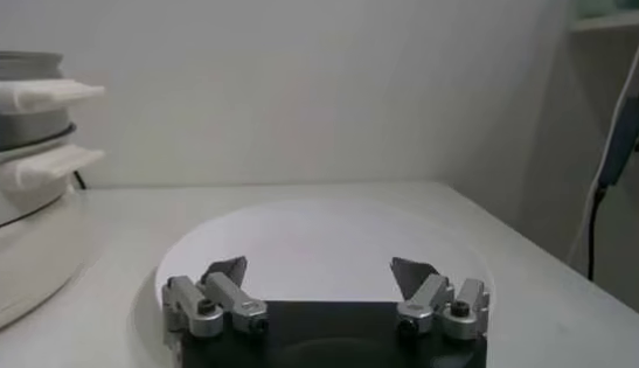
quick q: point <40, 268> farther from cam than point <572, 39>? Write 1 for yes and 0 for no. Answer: 0
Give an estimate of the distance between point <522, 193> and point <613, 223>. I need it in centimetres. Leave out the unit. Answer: 14.6
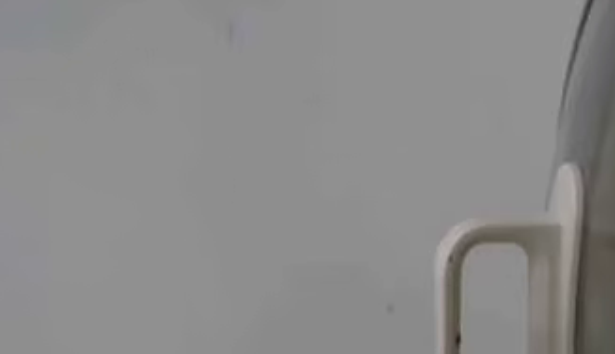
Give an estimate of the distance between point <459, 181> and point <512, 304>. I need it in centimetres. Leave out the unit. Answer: 12.1
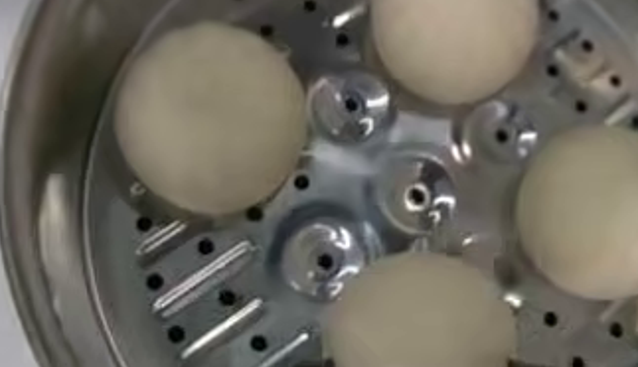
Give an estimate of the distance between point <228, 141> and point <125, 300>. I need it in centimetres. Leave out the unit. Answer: 7.7
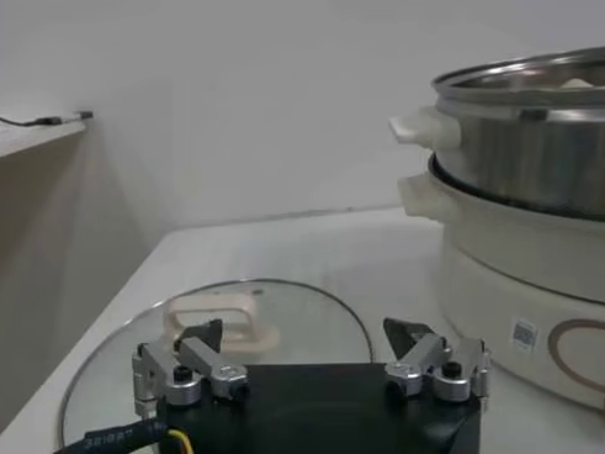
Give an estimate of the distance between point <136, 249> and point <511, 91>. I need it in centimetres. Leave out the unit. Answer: 65.9
